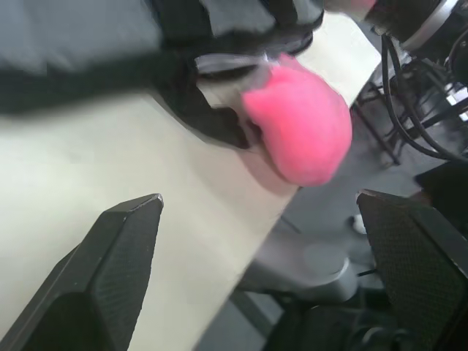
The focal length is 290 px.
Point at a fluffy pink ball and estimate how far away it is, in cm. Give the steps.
Pixel: (300, 128)
Edge pixels: (262, 84), (339, 164)
Apparent size = √((339 − 262)² + (164 − 84)²) = 111 px
True size ≈ 7.7 cm
Distance = focal length × true size ÷ apparent size = 290 × 7.7 ÷ 111 = 20.1 cm
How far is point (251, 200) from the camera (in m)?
0.187
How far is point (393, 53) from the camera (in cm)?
27.4
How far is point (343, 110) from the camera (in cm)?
20.7
